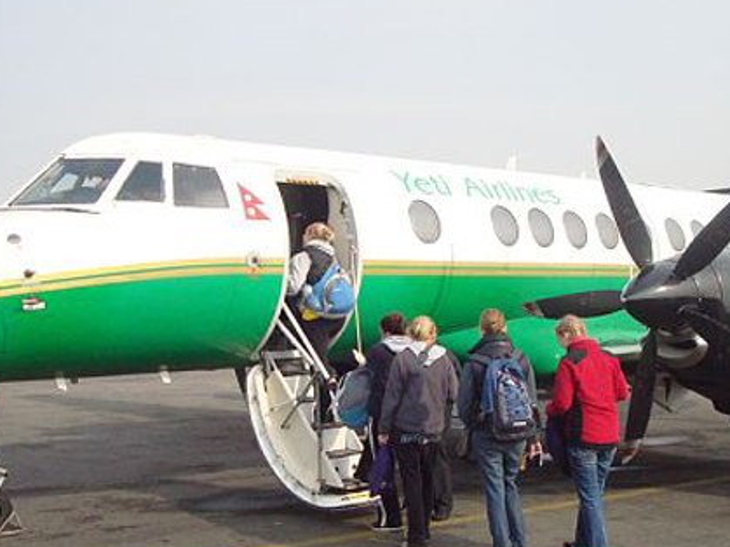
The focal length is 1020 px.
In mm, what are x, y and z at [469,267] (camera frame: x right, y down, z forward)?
(1190, -70, 11569)

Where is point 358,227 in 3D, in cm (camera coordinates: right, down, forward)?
(-7, -48, 1057)

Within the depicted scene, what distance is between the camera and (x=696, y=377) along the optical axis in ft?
32.7

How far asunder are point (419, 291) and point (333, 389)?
6.82 ft

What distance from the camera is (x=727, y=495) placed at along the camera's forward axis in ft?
33.1

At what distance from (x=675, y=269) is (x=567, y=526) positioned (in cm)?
257

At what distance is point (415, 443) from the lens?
7.60 meters

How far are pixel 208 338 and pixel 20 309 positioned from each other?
5.69 ft

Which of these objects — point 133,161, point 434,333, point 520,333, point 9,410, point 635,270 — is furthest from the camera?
point 9,410

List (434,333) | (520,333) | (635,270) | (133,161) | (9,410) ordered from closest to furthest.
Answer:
(434,333)
(133,161)
(520,333)
(635,270)
(9,410)

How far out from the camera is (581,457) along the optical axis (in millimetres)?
7108

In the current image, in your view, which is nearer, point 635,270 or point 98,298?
point 98,298

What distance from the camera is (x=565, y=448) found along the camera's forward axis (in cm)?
729

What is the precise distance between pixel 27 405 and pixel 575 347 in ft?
58.1

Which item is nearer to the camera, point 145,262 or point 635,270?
point 145,262

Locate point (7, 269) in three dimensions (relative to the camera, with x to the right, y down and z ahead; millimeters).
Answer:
(-2821, -32, 8233)

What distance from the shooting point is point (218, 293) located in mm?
9251

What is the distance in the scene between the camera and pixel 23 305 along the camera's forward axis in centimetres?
828

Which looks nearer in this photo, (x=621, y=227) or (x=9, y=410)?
(x=621, y=227)

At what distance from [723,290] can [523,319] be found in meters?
2.80

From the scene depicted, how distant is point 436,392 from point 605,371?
4.15 ft

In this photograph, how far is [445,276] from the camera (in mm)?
11293

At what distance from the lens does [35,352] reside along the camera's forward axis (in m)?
8.49
